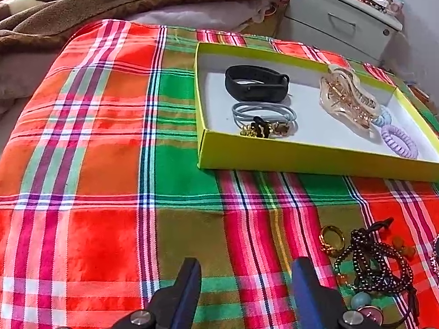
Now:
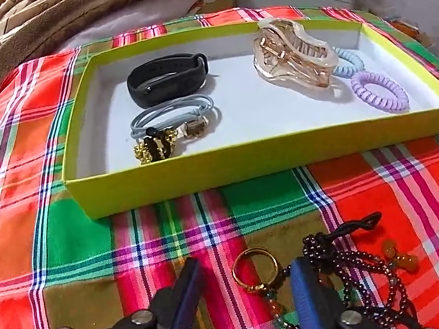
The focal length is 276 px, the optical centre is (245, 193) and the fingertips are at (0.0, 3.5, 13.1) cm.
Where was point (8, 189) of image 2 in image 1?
[103, 121]
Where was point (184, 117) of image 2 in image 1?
[278, 118]
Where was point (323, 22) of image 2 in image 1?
[365, 77]
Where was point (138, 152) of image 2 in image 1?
[245, 130]
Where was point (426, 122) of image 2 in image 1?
[427, 171]
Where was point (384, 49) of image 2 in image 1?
[408, 112]
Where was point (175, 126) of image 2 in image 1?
[271, 122]
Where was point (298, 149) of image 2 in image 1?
[348, 162]
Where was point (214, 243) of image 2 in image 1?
[297, 206]
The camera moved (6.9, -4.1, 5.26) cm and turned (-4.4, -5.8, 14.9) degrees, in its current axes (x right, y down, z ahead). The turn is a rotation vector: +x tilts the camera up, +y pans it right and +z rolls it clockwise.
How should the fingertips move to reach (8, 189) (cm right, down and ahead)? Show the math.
Same point in image 1: (103, 121)
Lens distortion: too large to triangulate
Estimated depth ≈ 14.6 cm
Right of the camera ≈ -17.3 cm
Down from the camera ≈ -0.3 cm
Offset = (right, down, depth) - fingertips = (-17.3, -0.3, 14.6) - (0.0, 3.5, 13.1) = (-17.3, -3.8, 1.5) cm
Is that point where the fingertips would close? no
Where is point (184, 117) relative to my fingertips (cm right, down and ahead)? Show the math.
Same point in image 1: (278, 118)
Lens distortion: small
With the camera's turn undone = (278, 118) rotated by (4.4, 5.8, -14.9) degrees = (283, 84)
Disparity in x = 283 - 184 = 99 px
Pixels from centre = 283 - 245 = 38 px
Depth = (focal length · move right - pixels from centre · move ahead) / disparity = (276 · 6.9 - 38 · 5.26) / 99 = (1904.4 - 199.88) / 99 = 1704.52 / 99 = 17.2 cm
Right of the camera ≈ -4.0 cm
Down from the camera ≈ -5.0 cm
Offset = (right, down, depth) - fingertips = (-4.0, -5.0, 17.2) - (0.0, 3.5, 13.1) = (-4.0, -8.5, 4.1) cm
Is that point where the fingertips would close? no
